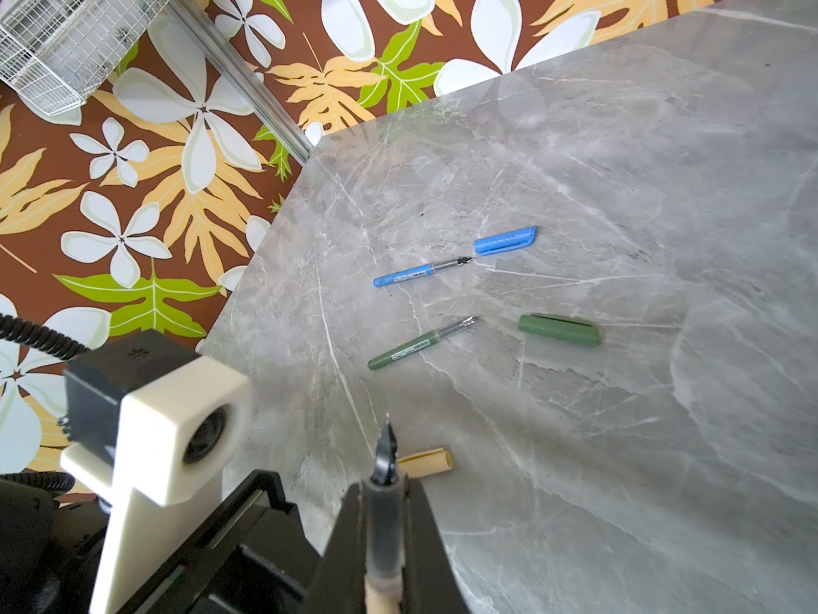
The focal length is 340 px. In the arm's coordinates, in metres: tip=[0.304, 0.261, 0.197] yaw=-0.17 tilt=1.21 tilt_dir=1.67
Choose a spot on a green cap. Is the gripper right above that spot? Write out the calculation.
Green cap: at (557, 327)
Spot straight below the gripper: (544, 556)
Gap right in the image ≈ 0.051 m
Gap up in the image ≈ 0.136 m
Image right, in the arm's axes = (cos(yaw), sin(yaw)) = (cos(-0.17), sin(-0.17)) = (0.986, -0.169)
Image up, in the arm's axes = (-sin(yaw), cos(yaw)) = (0.169, 0.986)
Move = gap right × image right + gap up × image up = 0.051 × (0.986, -0.169) + 0.136 × (0.169, 0.986) = (0.073, 0.125) m
Goal = tip + move = (0.304, 0.261) + (0.073, 0.125) = (0.377, 0.386) m
Length of the move = √(0.073² + 0.125²) = 0.145 m
Lined up (within 0.02 m)? 0.145 ≥ 0.02, so no
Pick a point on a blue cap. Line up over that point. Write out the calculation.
Blue cap: at (516, 239)
Spot straight below the gripper: (544, 556)
Gap right in the image ≈ 0.043 m (measured in the arm's xy plane; from this camera angle, the point appears left of the landing spot)
Gap up in the image ≈ 0.231 m
Image right, in the arm's axes = (cos(yaw), sin(yaw)) = (cos(-0.17), sin(-0.17)) = (0.986, -0.169)
Image up, in the arm's axes = (-sin(yaw), cos(yaw)) = (0.169, 0.986)
Move = gap right × image right + gap up × image up = 0.043 × (0.986, -0.169) + 0.231 × (0.169, 0.986) = (0.081, 0.220) m
Goal = tip + move = (0.304, 0.261) + (0.081, 0.220) = (0.385, 0.481) m
Length of the move = √(0.081² + 0.220²) = 0.234 m
Lined up before the move (within 0.02 m)? 0.234 ≥ 0.02, so no
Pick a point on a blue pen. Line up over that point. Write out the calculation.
Blue pen: at (434, 267)
Spot straight below the gripper: (544, 556)
Gap right in the image ≈ -0.041 m
Gap up in the image ≈ 0.240 m
Image right, in the arm's axes = (cos(yaw), sin(yaw)) = (cos(-0.17), sin(-0.17)) = (0.986, -0.169)
Image up, in the arm's axes = (-sin(yaw), cos(yaw)) = (0.169, 0.986)
Move = gap right × image right + gap up × image up = -0.041 × (0.986, -0.169) + 0.240 × (0.169, 0.986) = (0.000, 0.244) m
Goal = tip + move = (0.304, 0.261) + (0.000, 0.244) = (0.304, 0.505) m
Length of the move = √(0.000² + 0.244²) = 0.244 m
Lined up before the move (within 0.02 m)? 0.244 ≥ 0.02, so no
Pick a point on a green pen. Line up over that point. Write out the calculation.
Green pen: at (441, 333)
Spot straight below the gripper: (544, 556)
Gap right in the image ≈ -0.045 m
Gap up in the image ≈ 0.165 m
Image right, in the arm's axes = (cos(yaw), sin(yaw)) = (cos(-0.17), sin(-0.17)) = (0.986, -0.169)
Image up, in the arm's axes = (-sin(yaw), cos(yaw)) = (0.169, 0.986)
Move = gap right × image right + gap up × image up = -0.045 × (0.986, -0.169) + 0.165 × (0.169, 0.986) = (-0.016, 0.170) m
Goal = tip + move = (0.304, 0.261) + (-0.016, 0.170) = (0.288, 0.431) m
Length of the move = √((-0.016)² + 0.170²) = 0.171 m
Lined up before the move (within 0.02 m)? 0.171 ≥ 0.02, so no
